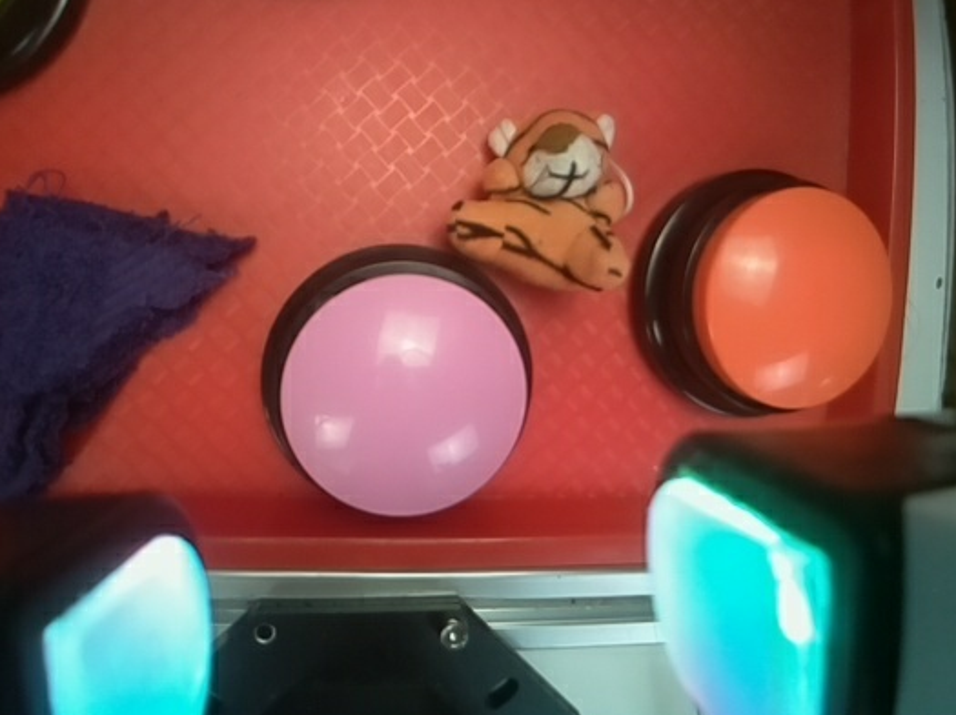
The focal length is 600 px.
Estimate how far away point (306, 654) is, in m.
0.181
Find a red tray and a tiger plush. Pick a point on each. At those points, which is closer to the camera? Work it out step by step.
Red tray: pixel (723, 10), depth ≈ 21.0 cm
Tiger plush: pixel (541, 224), depth ≈ 17.7 cm
Comparison: 17.7 < 21.0
Closer to the camera: tiger plush
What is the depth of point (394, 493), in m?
0.171
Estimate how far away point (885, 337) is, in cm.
20.9
